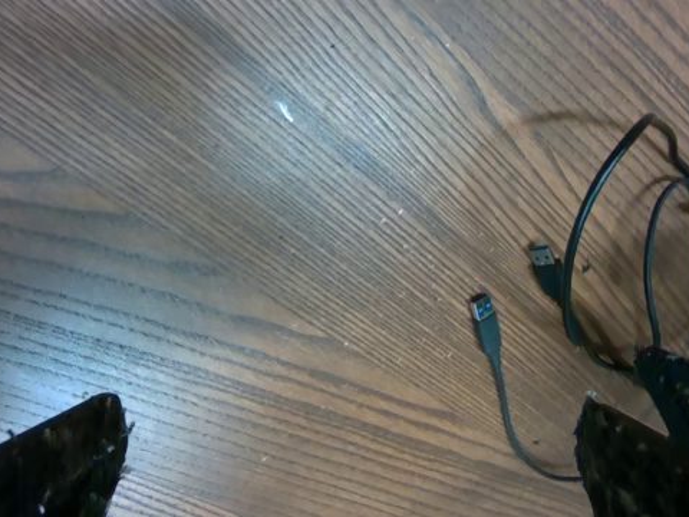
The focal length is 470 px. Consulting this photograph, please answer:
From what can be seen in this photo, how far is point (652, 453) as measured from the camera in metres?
0.072

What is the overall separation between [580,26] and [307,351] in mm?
235

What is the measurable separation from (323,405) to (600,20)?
0.884 ft

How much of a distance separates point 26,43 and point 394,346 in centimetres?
22.6

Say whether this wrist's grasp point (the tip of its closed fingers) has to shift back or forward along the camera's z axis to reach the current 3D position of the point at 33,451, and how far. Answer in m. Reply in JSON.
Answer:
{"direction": "back", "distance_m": 0.024}

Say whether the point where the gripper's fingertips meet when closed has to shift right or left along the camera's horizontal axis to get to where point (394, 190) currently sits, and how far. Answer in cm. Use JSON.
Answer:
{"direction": "right", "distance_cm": 2.5}

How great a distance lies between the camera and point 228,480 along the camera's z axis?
26.8cm

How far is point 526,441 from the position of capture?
0.325 meters

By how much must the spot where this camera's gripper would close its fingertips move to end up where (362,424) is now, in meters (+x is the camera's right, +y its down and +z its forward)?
(0.009, 0.067, 0.188)

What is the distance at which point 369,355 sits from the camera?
0.272 meters

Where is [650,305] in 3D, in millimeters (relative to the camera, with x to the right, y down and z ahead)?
(216, 33, 320)

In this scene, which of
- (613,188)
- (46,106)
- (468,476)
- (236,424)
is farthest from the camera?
(468,476)

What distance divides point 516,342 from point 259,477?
0.179m

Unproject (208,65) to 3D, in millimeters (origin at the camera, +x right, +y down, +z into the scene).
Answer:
(-60, -86, 209)

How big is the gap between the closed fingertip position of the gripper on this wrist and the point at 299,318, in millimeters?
161

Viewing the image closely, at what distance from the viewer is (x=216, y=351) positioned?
246 mm

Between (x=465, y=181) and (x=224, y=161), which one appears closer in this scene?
(x=224, y=161)

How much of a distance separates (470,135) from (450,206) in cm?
3.9

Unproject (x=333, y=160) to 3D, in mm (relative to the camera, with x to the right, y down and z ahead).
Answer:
(-5, -49, 236)

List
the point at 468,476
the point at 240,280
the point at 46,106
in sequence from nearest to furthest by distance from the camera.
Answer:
1. the point at 46,106
2. the point at 240,280
3. the point at 468,476

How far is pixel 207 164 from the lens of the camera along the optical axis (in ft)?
0.722

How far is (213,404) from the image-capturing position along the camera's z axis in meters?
0.253

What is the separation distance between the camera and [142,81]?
0.670 ft

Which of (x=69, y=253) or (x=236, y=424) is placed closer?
(x=69, y=253)

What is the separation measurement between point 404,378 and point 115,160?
0.195m

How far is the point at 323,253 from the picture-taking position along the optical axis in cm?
24.7

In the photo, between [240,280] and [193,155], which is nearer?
[193,155]
